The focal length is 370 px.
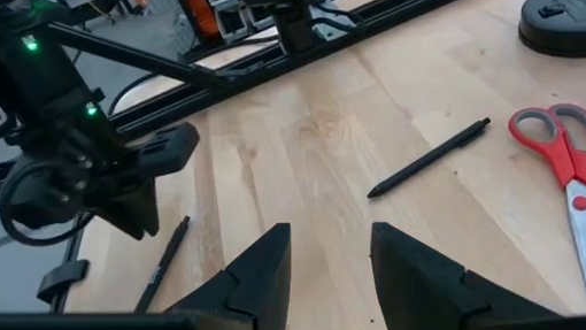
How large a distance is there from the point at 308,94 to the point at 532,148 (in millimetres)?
279

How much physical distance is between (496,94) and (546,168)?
112 mm

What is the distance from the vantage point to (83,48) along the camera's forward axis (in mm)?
484

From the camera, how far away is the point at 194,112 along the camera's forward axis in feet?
1.898

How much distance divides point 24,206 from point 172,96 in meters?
0.377

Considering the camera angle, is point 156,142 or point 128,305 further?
point 128,305

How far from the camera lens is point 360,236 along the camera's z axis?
0.330 meters

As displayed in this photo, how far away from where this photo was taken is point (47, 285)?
1.325 ft

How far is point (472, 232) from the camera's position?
0.297 meters

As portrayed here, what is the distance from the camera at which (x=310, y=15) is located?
54.5cm

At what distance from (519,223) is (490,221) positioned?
21 millimetres

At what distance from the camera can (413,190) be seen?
13.62 inches

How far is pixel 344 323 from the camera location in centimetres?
28.0

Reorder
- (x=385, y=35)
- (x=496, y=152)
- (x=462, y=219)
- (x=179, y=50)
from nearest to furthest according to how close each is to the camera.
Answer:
(x=462, y=219)
(x=496, y=152)
(x=385, y=35)
(x=179, y=50)

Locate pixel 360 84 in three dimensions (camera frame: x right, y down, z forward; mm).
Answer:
(88, -105, 491)

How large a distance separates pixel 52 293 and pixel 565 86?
0.585 metres

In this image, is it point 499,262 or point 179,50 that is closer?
point 499,262

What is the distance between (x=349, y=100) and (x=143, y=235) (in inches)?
11.38

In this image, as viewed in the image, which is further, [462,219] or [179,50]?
[179,50]

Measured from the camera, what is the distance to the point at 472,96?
406 millimetres

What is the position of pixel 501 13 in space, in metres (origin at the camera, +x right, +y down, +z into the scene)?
(0.279, -0.203, 0.499)

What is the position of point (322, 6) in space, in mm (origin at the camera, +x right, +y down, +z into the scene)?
(47, -258, 609)

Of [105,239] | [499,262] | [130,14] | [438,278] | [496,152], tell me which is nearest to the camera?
[438,278]
